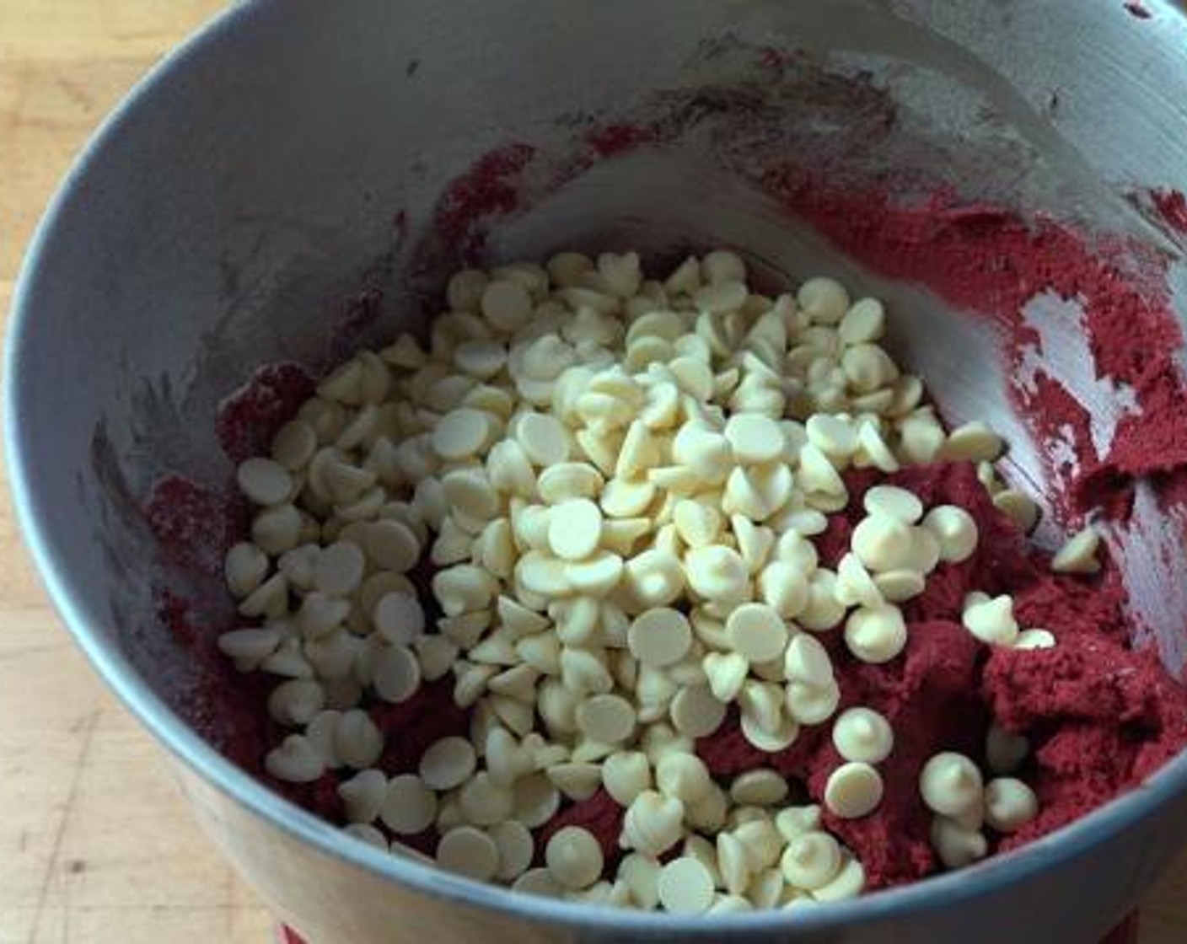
- Is the pile of white chocolate chips more than 10 centimeters wide, edge to edge?
- yes
- Camera-to-pile of white chocolate chips range? [centimetres]
- 46.5 centimeters
